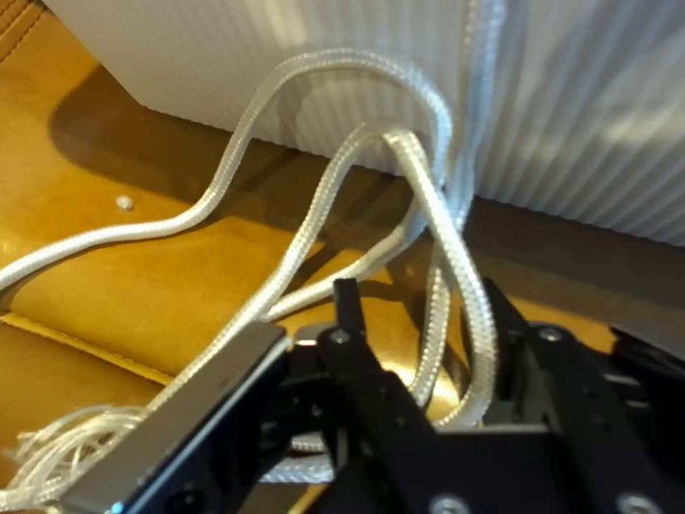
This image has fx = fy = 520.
(1) Are the camera and point [588, 66] less than 8cm apart?
Solution: No
(2) depth of point [129, 460]
Answer in a sentence.
Solution: The camera is 8.3cm from point [129, 460].
(3) Let me check the distance from point [458, 79] to point [18, 382]. Answer in a sentence.
Solution: The distance is about 19.0cm.
(4) what depth is point [266, 423] at
Tell me briefly.
Solution: Estimated at 11.5cm.
(5) depth from camera for point [458, 79]
Answer in a sentence.
Solution: It's 14.6cm away.
(6) Which of point [487, 21] and point [255, 223] is the camera farther from? Answer in a sentence.
Solution: Point [255, 223] lies farther out.
(7) Can you tell how far point [18, 382] is from the camera? Tell me briefly.
Solution: Around 19.7cm.
